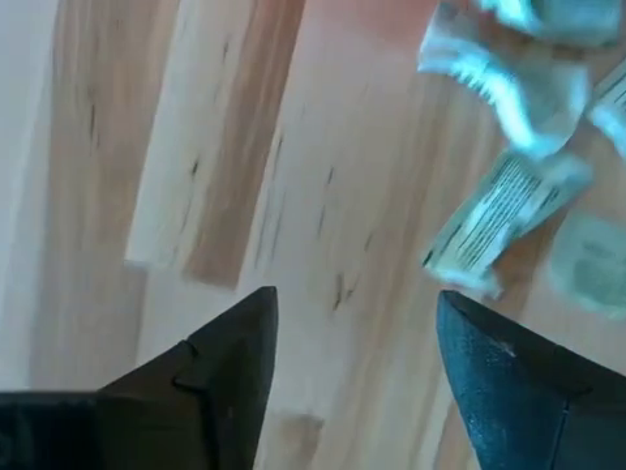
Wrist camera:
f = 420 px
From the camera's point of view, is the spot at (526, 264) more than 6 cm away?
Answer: yes
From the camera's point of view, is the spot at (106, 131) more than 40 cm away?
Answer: no
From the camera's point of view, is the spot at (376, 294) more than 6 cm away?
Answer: yes
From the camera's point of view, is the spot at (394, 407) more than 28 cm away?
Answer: no
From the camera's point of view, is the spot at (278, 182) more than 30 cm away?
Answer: no
